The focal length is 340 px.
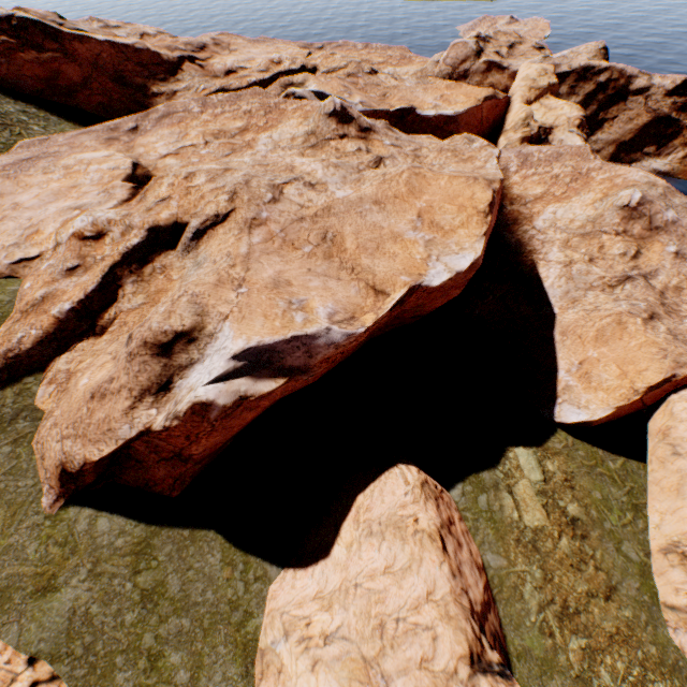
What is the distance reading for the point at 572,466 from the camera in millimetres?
20609

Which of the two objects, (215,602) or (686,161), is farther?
(686,161)

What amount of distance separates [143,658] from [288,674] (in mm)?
5056

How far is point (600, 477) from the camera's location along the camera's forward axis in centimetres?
2052

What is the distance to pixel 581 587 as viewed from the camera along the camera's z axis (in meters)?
16.2

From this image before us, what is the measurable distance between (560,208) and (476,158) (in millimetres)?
9830

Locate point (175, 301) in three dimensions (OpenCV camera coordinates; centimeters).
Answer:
(-753, -190, 1541)

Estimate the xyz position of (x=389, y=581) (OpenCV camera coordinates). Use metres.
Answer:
(1.73, 9.03, 13.04)

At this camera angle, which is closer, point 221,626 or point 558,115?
point 221,626

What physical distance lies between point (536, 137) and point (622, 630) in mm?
46975

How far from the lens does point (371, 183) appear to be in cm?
2425

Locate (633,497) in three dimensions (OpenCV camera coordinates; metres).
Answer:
(16.97, 9.00, 20.08)

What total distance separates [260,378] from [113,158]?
25311 mm

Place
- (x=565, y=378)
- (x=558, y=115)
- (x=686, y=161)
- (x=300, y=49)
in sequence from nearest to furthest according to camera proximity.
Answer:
1. (x=565, y=378)
2. (x=558, y=115)
3. (x=686, y=161)
4. (x=300, y=49)

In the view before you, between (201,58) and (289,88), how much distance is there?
68.8ft

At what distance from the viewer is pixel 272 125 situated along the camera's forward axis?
33938 millimetres

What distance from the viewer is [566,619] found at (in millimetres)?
15164

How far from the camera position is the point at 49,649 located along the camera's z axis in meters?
11.4

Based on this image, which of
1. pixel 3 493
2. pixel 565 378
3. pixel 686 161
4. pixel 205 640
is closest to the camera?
pixel 205 640

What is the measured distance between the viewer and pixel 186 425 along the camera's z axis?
1269 centimetres

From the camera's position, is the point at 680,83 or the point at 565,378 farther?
the point at 680,83

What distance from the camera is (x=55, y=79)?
3734 centimetres

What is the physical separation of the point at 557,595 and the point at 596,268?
76.8 feet
